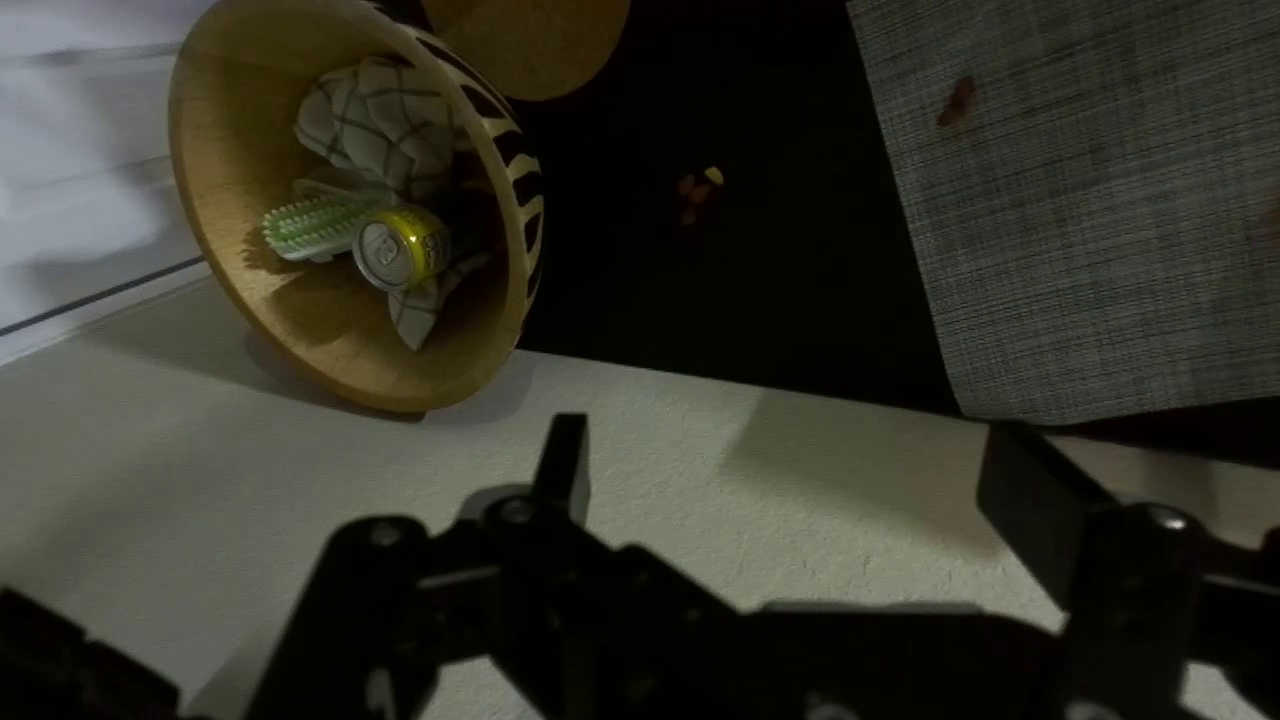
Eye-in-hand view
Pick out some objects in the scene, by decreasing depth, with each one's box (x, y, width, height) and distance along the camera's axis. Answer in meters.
checkered cloth: [388, 252, 102, 99]; 0.598 m
green brush: [261, 196, 115, 66]; 0.574 m
checkered cloth: [295, 57, 178, 145]; 0.539 m
wooden bowl: [169, 0, 374, 412]; 0.526 m
gray woven placemat: [848, 0, 432, 423]; 0.473 m

